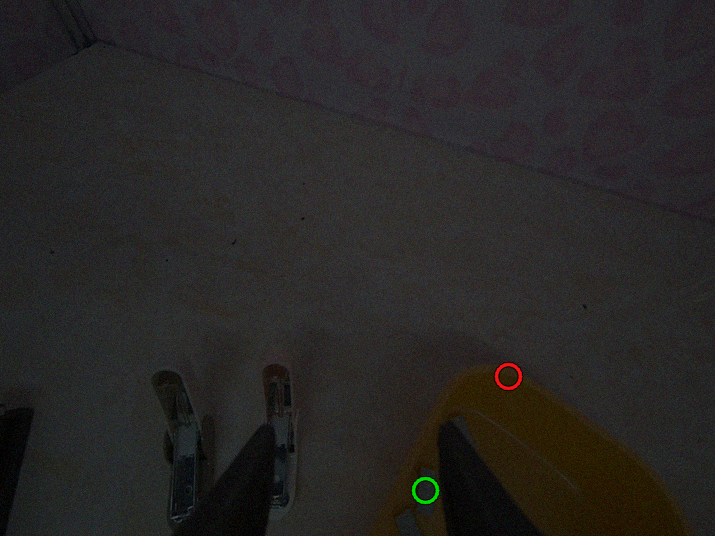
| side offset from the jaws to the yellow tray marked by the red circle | right: 4.4 inches |
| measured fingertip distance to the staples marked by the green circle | 6.9 inches |
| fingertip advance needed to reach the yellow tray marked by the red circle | 3.8 inches |
